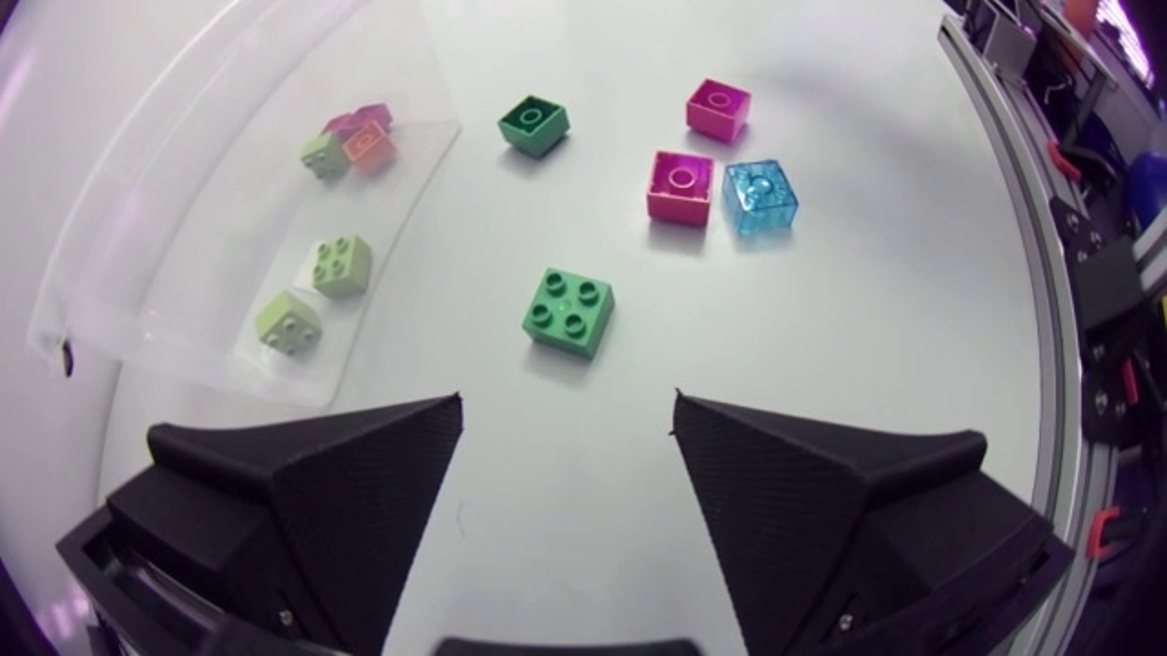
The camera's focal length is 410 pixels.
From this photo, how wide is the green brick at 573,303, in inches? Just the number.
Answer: 1.4
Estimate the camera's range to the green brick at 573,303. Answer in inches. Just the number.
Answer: 7.2
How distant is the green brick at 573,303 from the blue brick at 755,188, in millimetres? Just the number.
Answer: 110
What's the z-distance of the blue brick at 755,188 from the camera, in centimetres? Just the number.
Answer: 19.0
